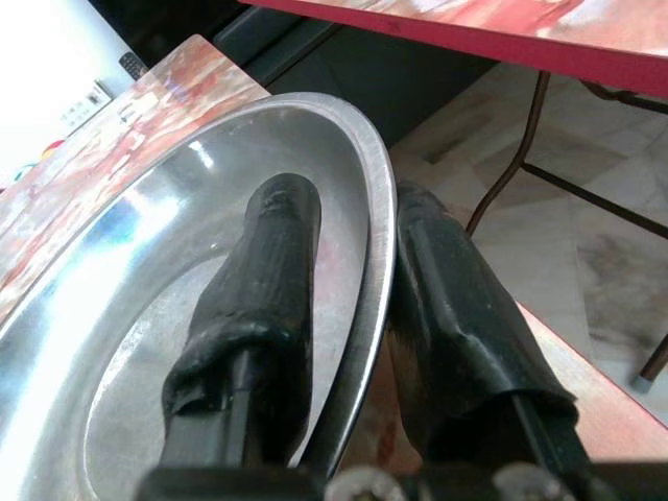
1. How much distance lies between the surface at (639, 158) and the surface at (484, 204), point to point?
34.7 cm
2. Say whether the surface at (558, 231) is located less than 70 cm from the camera that shot this. (yes/no)
no
3. Estimate the camera's range to the surface at (189, 224).
20.2 cm
4. Tell me which of the surface at (538, 272) and the surface at (645, 415) sits nearer to the lens.
the surface at (645, 415)
